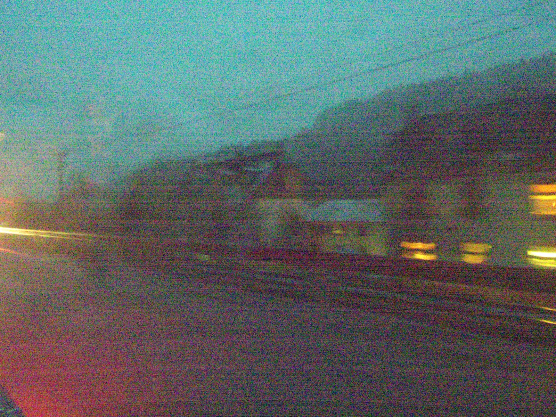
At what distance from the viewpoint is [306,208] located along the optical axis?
68.2 feet

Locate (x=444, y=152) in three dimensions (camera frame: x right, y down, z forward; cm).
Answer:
(1031, -342, 2217)

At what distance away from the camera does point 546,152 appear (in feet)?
60.5

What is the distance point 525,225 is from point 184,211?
31.8 m

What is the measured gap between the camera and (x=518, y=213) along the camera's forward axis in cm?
1928

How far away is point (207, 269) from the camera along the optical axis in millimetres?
21084

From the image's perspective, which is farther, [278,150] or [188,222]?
[188,222]

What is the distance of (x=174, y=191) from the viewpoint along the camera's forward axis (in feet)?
118

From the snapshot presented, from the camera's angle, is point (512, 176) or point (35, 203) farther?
point (35, 203)

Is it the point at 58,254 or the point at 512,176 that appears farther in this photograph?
the point at 512,176

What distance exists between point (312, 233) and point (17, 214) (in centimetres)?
7603

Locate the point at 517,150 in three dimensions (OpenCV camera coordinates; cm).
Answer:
(1284, -303, 1933)

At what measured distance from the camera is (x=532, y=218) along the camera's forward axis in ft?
62.1

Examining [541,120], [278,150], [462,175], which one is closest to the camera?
[541,120]

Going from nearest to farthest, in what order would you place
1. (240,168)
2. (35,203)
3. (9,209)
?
(240,168), (35,203), (9,209)

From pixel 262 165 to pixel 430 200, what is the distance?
1795 centimetres

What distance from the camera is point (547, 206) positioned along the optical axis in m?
18.7

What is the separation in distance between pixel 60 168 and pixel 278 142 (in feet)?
65.0

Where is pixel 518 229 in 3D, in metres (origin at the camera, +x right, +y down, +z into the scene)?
(12.87, 1.09, 19.31)

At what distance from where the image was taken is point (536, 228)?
18.8m

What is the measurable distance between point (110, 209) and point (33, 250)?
922 inches

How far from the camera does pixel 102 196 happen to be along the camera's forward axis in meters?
40.8

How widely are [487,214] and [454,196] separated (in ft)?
6.28
